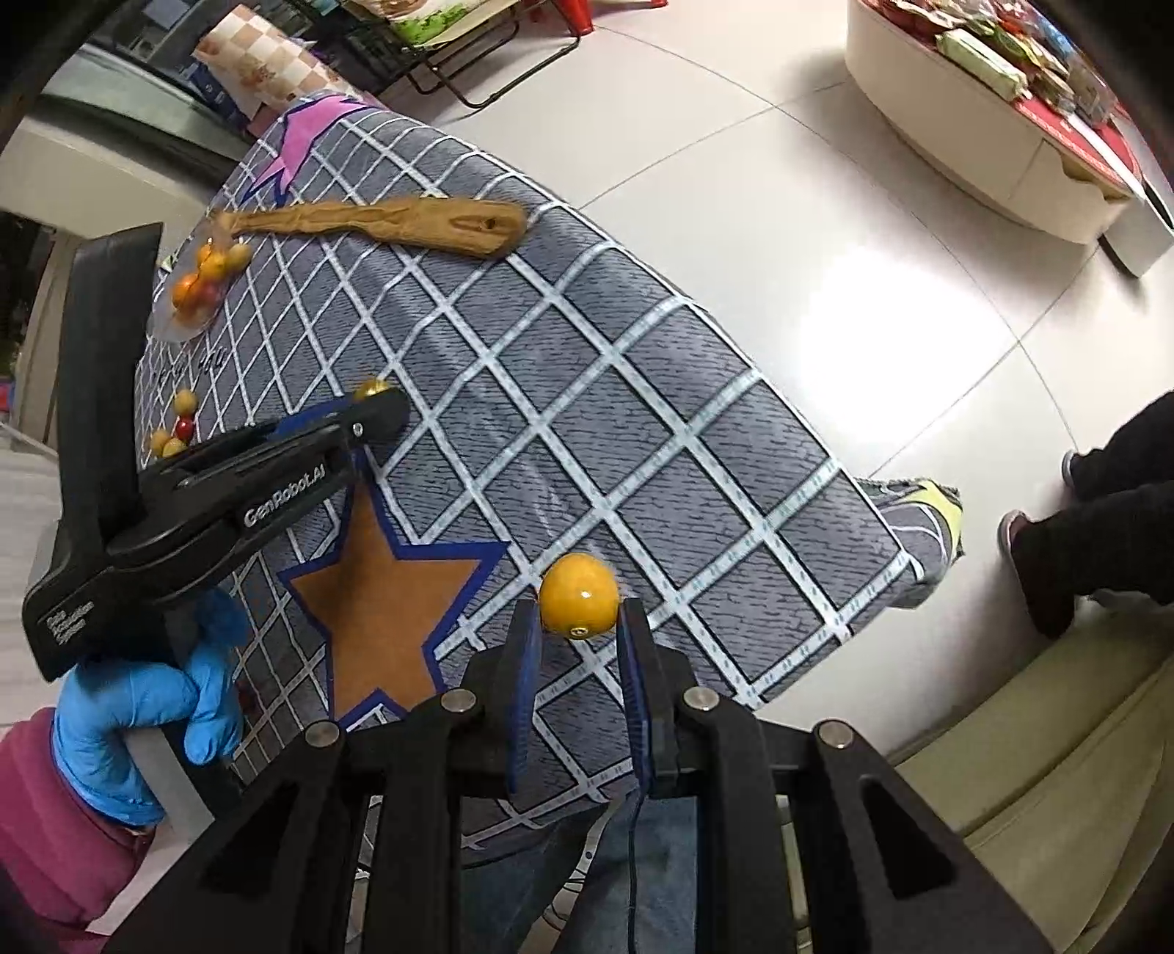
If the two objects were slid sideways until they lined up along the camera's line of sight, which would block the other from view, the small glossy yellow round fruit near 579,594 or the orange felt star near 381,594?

the small glossy yellow round fruit

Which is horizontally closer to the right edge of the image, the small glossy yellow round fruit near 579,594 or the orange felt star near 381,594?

the small glossy yellow round fruit

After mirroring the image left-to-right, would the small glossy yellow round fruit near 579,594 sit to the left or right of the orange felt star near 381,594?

left

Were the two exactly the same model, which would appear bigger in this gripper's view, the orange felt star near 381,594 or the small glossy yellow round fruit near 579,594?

the small glossy yellow round fruit

